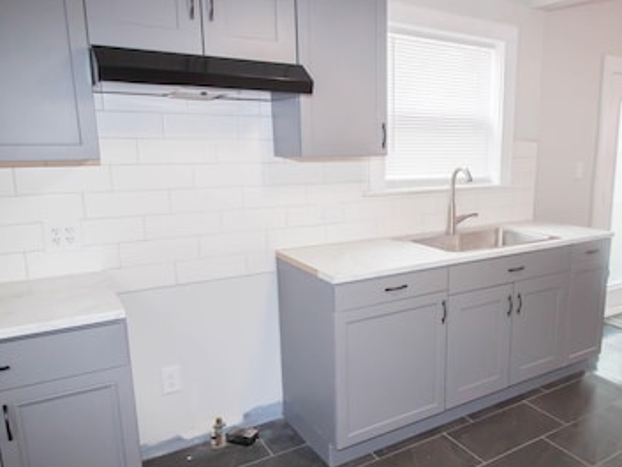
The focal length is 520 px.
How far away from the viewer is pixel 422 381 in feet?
8.19

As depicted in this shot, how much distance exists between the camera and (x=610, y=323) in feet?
13.3

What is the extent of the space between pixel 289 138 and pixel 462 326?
50.1 inches

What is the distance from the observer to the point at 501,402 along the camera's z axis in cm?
287

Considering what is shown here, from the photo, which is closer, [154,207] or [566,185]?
[154,207]

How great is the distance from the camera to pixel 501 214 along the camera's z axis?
11.4 ft

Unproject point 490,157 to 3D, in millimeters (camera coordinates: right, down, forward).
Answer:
(1248, -523, 3455)

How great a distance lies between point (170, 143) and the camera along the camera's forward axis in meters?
2.52

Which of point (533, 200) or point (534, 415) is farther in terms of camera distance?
point (533, 200)

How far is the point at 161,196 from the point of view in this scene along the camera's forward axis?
99.8 inches

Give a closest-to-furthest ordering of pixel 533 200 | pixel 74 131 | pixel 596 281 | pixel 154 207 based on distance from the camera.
pixel 74 131 → pixel 154 207 → pixel 596 281 → pixel 533 200

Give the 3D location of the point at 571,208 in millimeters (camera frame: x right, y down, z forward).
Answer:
(2103, -201, 3908)

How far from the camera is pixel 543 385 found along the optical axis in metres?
3.04

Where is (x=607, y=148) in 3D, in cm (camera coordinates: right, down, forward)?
(244, -70, 396)

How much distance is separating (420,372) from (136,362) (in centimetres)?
134

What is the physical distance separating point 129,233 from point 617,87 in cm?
376

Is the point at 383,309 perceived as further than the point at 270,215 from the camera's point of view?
No

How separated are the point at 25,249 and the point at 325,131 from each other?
1.34m

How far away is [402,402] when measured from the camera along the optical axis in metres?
2.47

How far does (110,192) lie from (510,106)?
8.17 feet

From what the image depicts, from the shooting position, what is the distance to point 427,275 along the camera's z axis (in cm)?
242

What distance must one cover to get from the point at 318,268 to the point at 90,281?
924 mm

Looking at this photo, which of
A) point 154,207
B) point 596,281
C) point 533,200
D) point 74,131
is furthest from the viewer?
point 533,200
